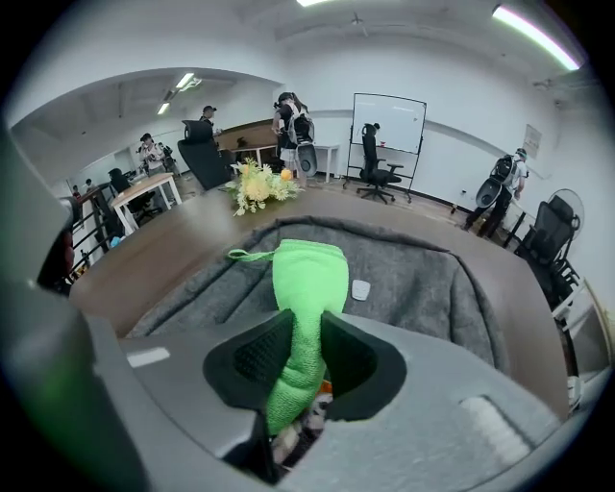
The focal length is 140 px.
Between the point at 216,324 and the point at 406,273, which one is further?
the point at 406,273

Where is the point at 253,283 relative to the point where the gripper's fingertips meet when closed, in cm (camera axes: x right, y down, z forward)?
(-5.0, -0.7, 3.8)

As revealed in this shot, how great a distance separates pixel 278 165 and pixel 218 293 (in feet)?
11.947

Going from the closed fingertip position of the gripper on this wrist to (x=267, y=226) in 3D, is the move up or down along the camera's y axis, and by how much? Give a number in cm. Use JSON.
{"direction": "up", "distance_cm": 7.1}

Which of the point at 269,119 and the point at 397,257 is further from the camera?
the point at 269,119

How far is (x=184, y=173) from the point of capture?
4.821 meters

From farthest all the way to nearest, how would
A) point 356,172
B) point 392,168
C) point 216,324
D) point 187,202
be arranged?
point 356,172
point 392,168
point 187,202
point 216,324

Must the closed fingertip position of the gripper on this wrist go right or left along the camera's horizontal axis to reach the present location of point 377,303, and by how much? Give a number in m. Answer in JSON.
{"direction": "right", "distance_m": 0.077}

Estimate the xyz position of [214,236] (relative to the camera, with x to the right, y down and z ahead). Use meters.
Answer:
(-0.192, -0.007, 0.272)

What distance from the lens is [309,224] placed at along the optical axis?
0.198 m

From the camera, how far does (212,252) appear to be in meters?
0.237

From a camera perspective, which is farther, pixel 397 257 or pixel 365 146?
pixel 365 146

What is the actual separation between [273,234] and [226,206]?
29.2 centimetres

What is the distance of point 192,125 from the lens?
2.129 feet

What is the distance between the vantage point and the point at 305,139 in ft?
5.637

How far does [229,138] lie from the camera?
3.851 meters

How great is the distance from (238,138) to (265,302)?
17.080 feet

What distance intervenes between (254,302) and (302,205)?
0.285 metres

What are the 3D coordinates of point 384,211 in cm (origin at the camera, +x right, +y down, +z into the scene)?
(19.7, -7.2, 34.1)

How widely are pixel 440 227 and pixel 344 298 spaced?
37.0 cm

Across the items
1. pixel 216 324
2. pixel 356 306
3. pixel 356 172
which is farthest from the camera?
pixel 356 172

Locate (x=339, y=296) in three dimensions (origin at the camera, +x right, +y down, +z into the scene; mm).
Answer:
(25, 44, 107)

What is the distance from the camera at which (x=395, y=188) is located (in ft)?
8.391

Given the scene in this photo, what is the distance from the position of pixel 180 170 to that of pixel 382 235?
302.30 inches

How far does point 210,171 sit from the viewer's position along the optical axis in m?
0.907

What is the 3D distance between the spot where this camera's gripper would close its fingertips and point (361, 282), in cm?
8.0

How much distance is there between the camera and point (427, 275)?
0.413 feet
